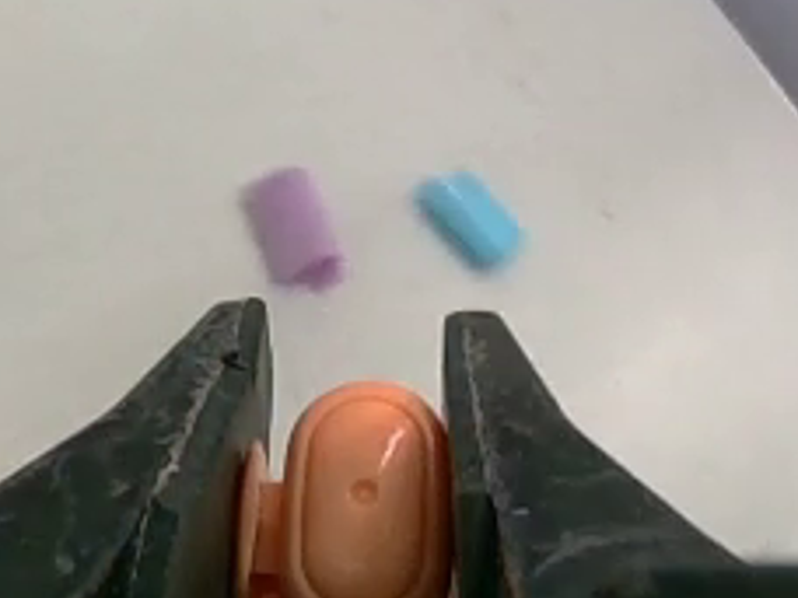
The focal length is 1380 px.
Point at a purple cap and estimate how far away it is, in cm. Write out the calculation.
Pixel: (288, 222)
Opposite edges: (271, 173), (315, 287)
Apparent size = sqrt((315 - 271)**2 + (287 - 173)**2) = 122 px
Physical size ~ 4.6 cm
Distance from the camera = focal length * physical size / apparent size = 1380 * 4.6 / 122 = 52.0 cm
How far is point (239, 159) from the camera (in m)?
0.524
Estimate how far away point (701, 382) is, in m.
0.601
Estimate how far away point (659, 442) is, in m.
0.568
